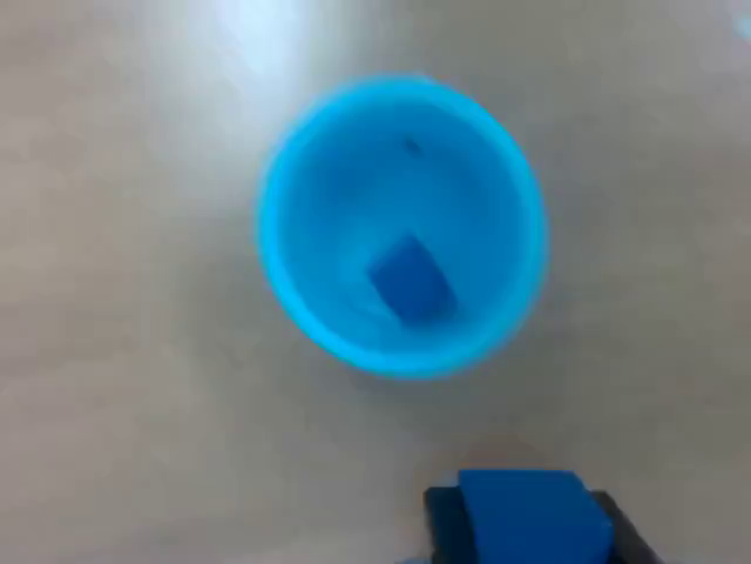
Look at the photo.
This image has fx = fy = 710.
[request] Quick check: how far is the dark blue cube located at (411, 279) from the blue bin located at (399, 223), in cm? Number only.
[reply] 3.5
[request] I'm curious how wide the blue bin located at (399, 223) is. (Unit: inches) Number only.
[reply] 3.9
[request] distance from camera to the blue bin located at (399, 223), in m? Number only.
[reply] 0.317
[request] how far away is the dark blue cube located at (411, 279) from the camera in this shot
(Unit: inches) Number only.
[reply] 11.5
